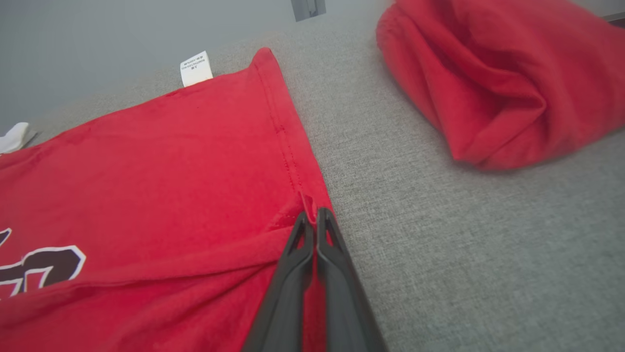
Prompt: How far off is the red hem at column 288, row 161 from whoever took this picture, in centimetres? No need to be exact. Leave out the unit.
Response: 14

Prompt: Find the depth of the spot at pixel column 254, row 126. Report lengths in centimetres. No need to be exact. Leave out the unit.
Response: 16

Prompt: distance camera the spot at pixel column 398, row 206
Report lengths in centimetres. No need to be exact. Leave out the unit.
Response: 12

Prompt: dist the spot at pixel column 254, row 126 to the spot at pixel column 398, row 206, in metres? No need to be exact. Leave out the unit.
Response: 0.11

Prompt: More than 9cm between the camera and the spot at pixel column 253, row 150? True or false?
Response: true

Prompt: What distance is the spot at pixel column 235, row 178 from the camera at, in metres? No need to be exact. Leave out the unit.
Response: 0.14

